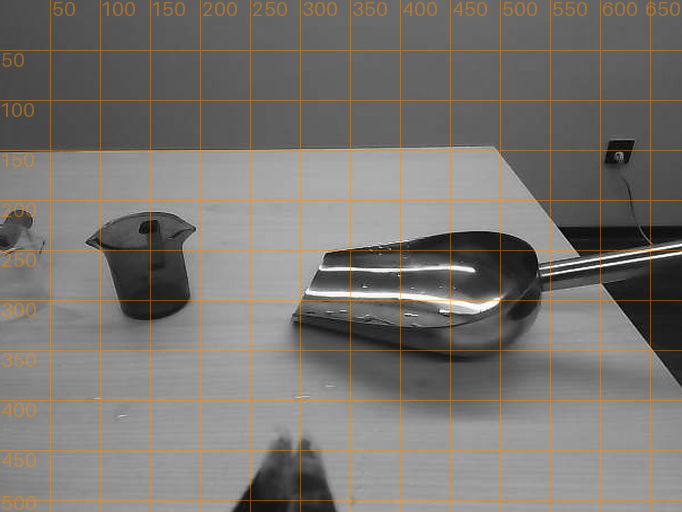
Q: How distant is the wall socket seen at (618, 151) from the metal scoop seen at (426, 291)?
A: 181 cm
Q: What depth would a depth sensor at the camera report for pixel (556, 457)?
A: 27 cm
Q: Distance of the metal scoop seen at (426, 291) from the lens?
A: 37 cm
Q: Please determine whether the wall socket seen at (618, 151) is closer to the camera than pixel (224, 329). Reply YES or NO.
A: NO
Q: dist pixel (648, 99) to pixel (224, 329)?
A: 190 cm
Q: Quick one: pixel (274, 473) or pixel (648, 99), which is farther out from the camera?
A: pixel (648, 99)
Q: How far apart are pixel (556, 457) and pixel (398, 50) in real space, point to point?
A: 157 cm
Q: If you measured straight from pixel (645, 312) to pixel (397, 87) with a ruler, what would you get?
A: 107 cm
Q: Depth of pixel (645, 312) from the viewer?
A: 162 cm
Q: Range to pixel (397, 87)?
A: 170 cm
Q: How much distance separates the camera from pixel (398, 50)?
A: 164 cm
